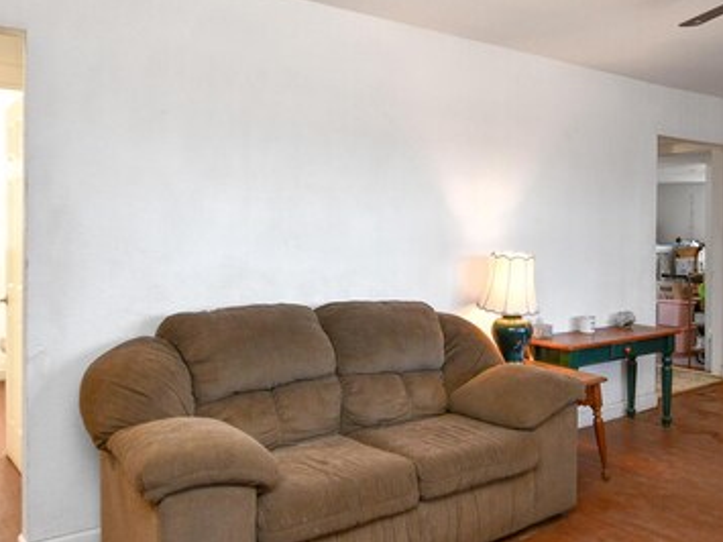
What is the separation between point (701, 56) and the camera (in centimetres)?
426

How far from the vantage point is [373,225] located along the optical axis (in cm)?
375

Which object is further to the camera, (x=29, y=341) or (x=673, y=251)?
(x=673, y=251)

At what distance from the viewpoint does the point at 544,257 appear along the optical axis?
14.8ft

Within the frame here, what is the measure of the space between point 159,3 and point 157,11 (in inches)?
1.5

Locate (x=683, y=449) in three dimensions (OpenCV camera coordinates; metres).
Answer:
(1.98, 1.10, 4.11)

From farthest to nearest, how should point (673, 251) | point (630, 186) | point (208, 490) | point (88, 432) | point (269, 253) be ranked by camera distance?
point (673, 251)
point (630, 186)
point (269, 253)
point (88, 432)
point (208, 490)

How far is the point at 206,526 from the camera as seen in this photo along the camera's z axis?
2.21 m

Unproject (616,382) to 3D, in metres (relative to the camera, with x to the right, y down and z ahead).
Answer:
(1.86, 0.81, 4.90)

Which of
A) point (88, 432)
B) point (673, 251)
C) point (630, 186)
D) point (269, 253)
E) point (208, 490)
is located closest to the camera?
point (208, 490)

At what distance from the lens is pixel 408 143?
152 inches

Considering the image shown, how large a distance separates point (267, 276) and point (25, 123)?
1.17m

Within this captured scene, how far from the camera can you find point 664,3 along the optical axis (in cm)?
331

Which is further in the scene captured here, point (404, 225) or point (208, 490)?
point (404, 225)

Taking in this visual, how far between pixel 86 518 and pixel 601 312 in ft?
11.4

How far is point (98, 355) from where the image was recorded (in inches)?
118

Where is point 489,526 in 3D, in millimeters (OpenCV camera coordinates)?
(536, 1056, 2853)

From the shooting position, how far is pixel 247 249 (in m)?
3.34

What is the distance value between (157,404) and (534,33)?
283 cm

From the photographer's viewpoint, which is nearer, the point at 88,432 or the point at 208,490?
the point at 208,490

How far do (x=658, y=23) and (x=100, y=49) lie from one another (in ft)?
9.16

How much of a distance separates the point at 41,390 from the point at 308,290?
1.22 metres

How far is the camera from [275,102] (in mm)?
3399
